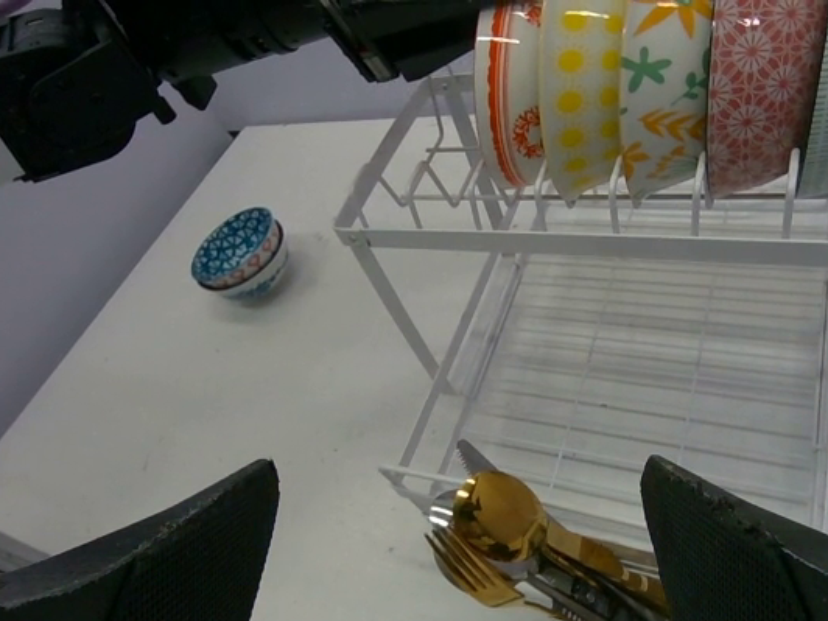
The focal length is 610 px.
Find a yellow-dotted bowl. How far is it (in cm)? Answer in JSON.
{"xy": [582, 30], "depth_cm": 24.6}
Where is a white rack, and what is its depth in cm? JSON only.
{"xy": [624, 335], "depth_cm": 55.3}
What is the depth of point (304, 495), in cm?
56.6
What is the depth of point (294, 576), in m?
0.524
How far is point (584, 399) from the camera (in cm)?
53.0
